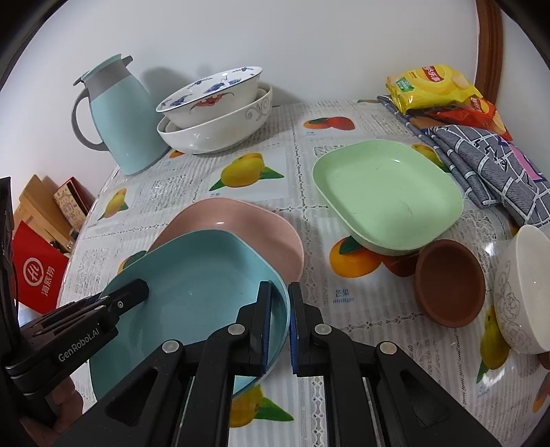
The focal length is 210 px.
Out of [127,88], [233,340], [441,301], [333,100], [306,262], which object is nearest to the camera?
[233,340]

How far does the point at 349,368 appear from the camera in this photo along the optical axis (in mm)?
55

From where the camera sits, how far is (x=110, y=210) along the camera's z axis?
28.0 centimetres

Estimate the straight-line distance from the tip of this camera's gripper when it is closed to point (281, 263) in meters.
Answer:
0.043

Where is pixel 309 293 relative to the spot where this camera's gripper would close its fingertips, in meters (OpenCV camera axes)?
(0.023, 0.010, 0.033)

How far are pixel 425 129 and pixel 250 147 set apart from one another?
28.2cm

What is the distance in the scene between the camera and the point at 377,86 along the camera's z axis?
34.5 centimetres

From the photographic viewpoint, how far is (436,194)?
0.610ft

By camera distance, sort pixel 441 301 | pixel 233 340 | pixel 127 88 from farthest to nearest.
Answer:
pixel 127 88 → pixel 441 301 → pixel 233 340

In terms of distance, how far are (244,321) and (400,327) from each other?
0.405ft

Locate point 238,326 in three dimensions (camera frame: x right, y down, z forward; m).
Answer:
(-0.016, 0.037, 0.078)

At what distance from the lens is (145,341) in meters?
0.132

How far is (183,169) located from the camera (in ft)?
0.957

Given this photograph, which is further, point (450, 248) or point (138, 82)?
point (138, 82)

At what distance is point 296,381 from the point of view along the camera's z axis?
4.94 inches

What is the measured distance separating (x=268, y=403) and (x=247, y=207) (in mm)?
164

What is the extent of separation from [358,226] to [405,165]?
0.111 metres

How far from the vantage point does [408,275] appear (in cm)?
15.3

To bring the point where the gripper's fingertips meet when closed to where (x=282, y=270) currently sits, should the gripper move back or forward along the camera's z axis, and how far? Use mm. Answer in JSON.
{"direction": "forward", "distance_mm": 39}

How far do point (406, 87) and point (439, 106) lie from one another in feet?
0.230

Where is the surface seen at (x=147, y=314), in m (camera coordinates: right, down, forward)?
(-0.112, 0.068, 0.146)

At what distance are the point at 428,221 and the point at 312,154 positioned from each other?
0.161m

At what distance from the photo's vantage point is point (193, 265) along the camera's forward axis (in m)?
0.169

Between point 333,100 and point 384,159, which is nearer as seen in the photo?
point 384,159

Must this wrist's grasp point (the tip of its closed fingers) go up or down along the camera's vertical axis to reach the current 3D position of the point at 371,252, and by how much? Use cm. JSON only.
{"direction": "up", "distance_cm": 2.1}

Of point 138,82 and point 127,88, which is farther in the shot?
point 138,82

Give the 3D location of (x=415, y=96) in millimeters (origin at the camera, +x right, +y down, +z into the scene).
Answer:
(230, -233, 245)
